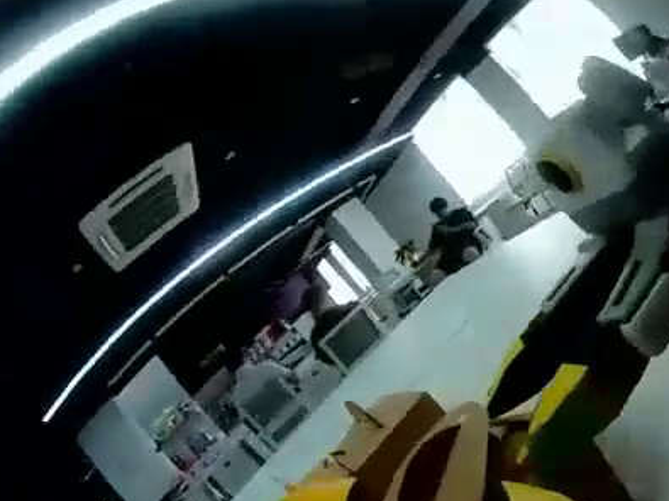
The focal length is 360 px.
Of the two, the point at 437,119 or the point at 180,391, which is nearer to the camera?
the point at 180,391

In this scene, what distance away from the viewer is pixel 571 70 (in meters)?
3.04

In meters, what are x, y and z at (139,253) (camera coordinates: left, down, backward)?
(1.612, -0.059, -2.633)

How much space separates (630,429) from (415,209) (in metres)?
5.58

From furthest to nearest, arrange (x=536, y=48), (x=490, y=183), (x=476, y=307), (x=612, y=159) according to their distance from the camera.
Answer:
(x=490, y=183), (x=536, y=48), (x=476, y=307), (x=612, y=159)

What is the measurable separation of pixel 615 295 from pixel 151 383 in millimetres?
4321

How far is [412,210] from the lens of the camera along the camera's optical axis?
5628 mm

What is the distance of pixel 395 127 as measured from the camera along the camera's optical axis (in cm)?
493.2

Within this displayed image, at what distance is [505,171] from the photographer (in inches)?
170.92

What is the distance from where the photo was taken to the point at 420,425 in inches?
10.75

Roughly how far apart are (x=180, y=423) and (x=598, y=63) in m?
4.11

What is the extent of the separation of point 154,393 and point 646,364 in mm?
4296

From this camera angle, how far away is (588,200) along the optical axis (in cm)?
14.2

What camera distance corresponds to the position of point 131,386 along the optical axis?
3.47m

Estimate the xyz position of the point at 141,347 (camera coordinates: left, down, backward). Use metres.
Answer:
(2.807, 1.176, -4.415)

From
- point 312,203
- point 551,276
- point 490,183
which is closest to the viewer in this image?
point 551,276

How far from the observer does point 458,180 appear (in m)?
4.96

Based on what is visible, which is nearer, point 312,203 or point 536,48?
point 536,48

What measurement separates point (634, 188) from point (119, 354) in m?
5.08

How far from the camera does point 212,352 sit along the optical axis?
543.6 centimetres

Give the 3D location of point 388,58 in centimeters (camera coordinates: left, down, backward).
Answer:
(-43.1, -202.7, -332.8)

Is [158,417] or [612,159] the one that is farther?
[158,417]

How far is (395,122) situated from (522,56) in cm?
196.3
